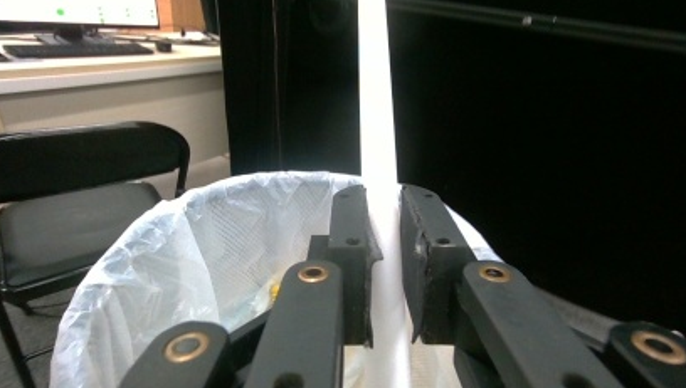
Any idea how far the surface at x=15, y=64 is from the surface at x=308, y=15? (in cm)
97.9 centimetres
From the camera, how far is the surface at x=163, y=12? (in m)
1.929 metres
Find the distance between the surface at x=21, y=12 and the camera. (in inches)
52.2 inches
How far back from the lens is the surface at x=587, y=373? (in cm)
4.8 centimetres
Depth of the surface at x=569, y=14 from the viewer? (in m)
0.930 metres
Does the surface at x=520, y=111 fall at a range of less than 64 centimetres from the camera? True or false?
false
